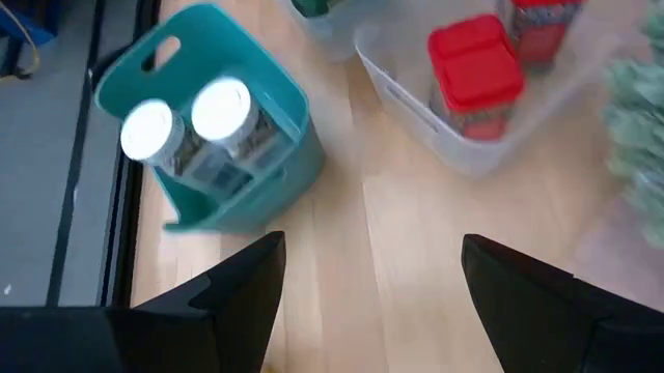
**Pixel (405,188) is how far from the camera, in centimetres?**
It's about 28.4 cm away.

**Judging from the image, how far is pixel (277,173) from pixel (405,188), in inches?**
About 4.3 in apart.

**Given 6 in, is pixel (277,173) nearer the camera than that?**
No.

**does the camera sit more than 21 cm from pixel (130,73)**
Yes.

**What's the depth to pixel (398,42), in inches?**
Somewhere near 13.1 in.

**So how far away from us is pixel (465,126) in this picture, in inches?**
Maybe 8.8 in.

